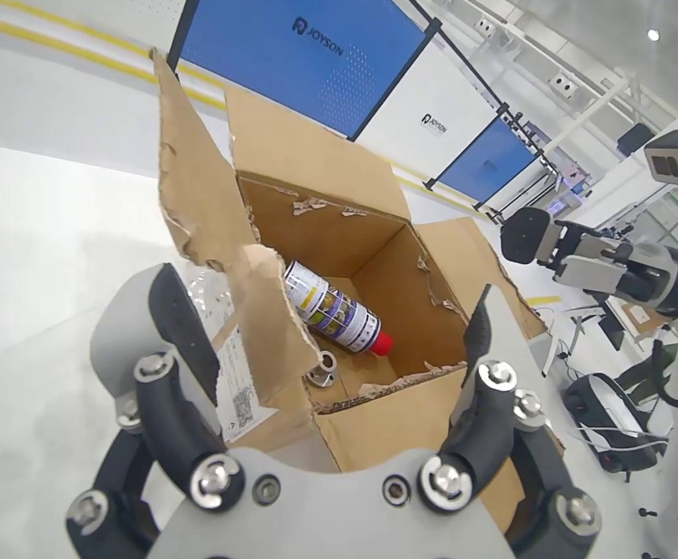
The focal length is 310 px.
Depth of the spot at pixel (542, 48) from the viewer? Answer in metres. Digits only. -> 5.62
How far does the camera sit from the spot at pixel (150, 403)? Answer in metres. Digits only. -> 0.07
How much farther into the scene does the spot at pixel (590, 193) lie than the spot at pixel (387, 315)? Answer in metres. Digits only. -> 4.68
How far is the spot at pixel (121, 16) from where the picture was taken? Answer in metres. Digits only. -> 1.45
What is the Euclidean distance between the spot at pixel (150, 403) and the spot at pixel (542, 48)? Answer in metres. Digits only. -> 8.18
